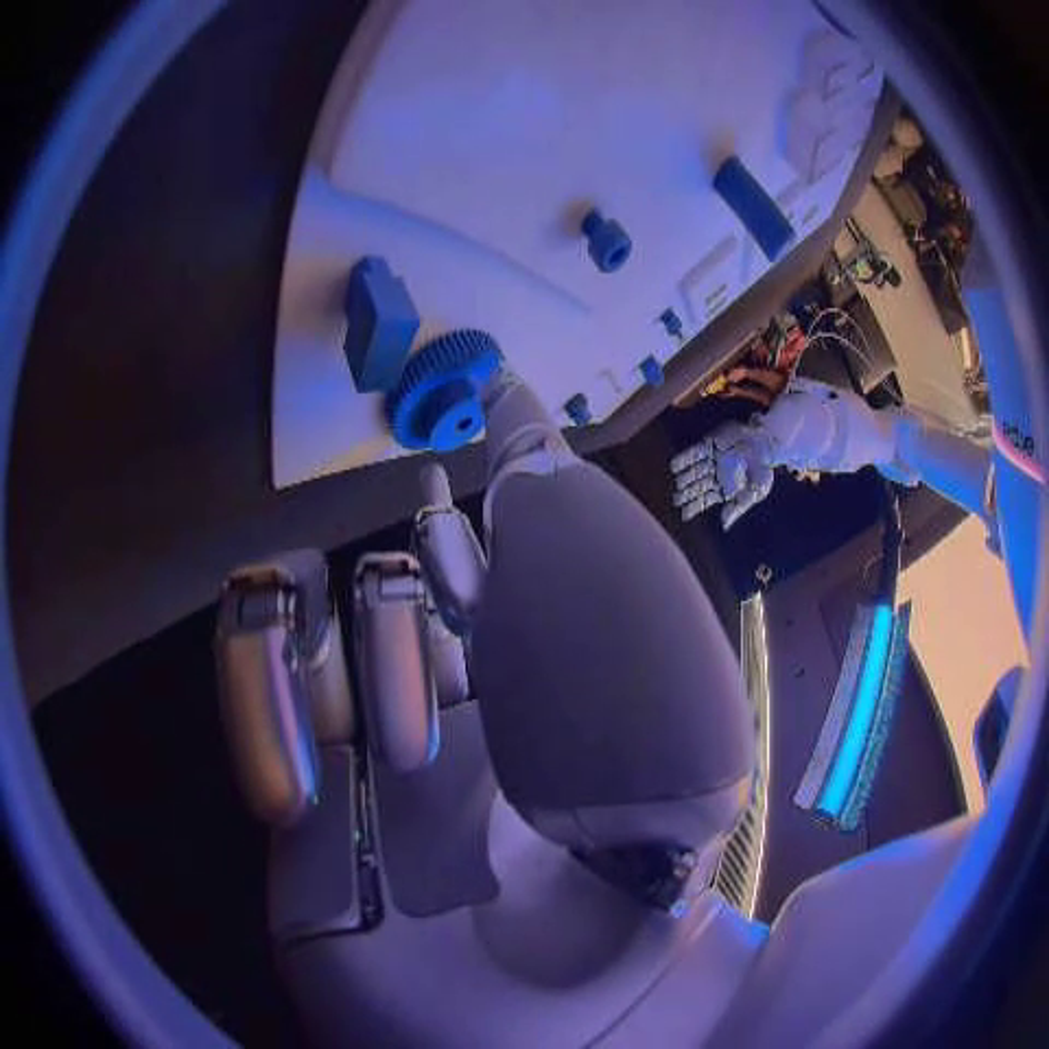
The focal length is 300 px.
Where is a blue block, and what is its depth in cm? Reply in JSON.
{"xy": [374, 317], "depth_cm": 5.7}
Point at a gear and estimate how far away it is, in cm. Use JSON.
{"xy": [446, 392], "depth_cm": 11.6}
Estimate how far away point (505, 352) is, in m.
0.14
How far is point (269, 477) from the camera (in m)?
0.11
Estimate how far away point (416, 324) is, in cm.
6.3
